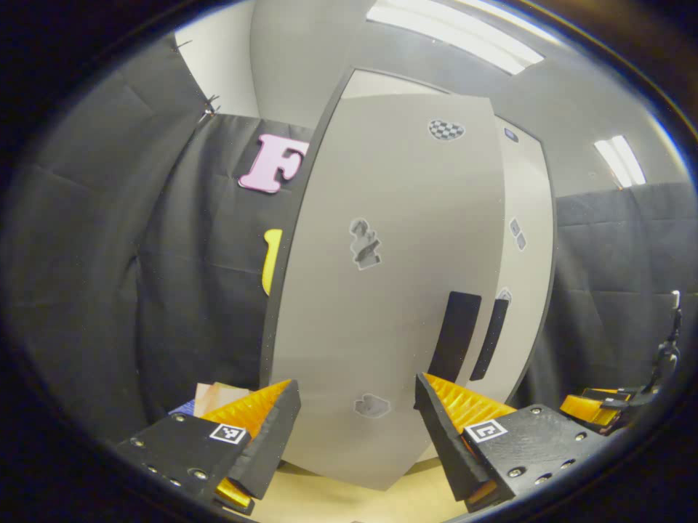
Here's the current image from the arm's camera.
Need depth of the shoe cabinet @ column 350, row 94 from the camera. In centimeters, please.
33.6cm
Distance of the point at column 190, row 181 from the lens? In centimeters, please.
73.6cm
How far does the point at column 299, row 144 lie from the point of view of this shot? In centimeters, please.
93.7cm
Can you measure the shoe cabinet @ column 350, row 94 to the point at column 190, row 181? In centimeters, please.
76.6cm
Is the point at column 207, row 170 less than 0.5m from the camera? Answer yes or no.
no
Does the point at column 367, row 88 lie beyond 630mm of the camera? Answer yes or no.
no
